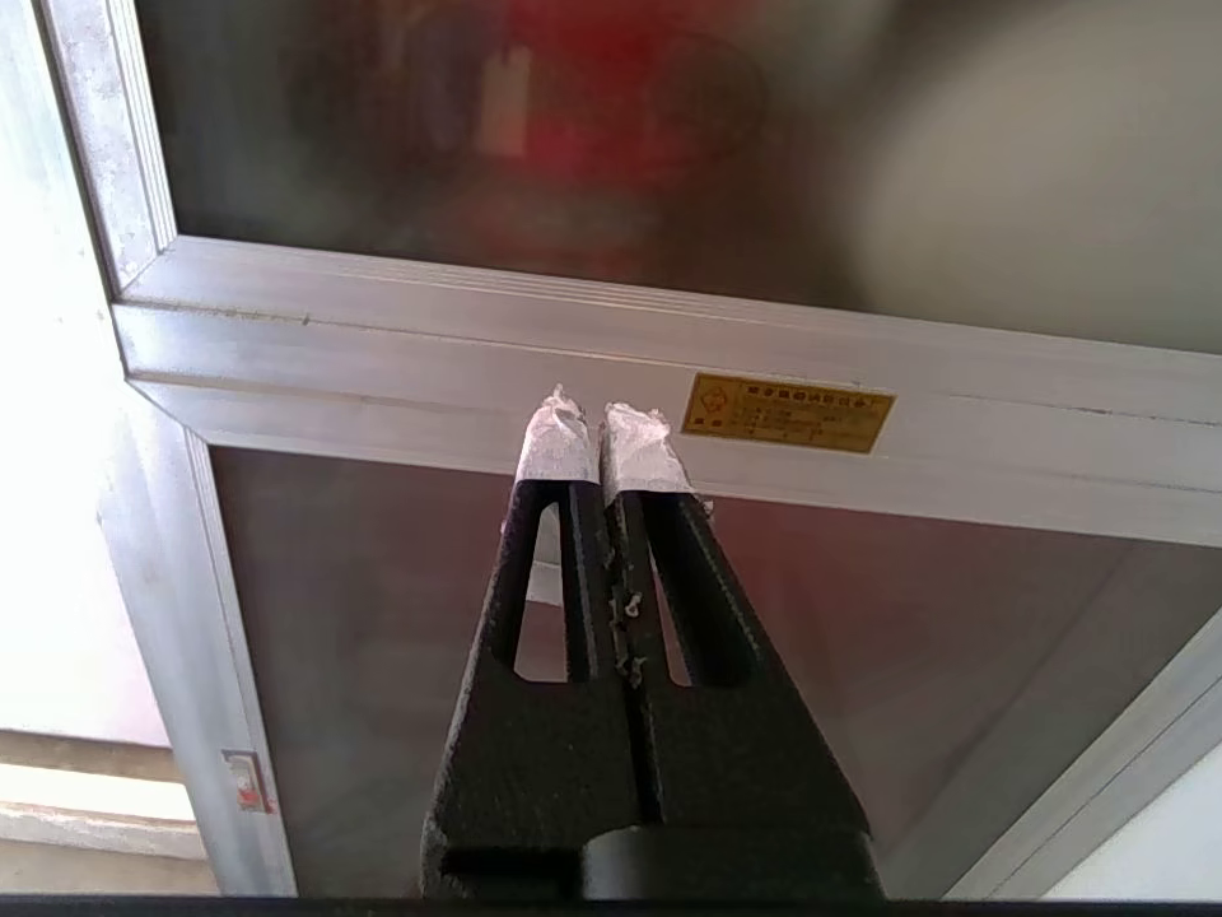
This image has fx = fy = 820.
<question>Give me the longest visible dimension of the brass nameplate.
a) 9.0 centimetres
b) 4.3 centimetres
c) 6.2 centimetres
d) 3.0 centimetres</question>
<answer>a</answer>
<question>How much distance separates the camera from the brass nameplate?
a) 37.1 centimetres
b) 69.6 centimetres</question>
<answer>a</answer>
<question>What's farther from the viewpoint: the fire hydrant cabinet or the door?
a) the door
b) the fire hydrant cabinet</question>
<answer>b</answer>
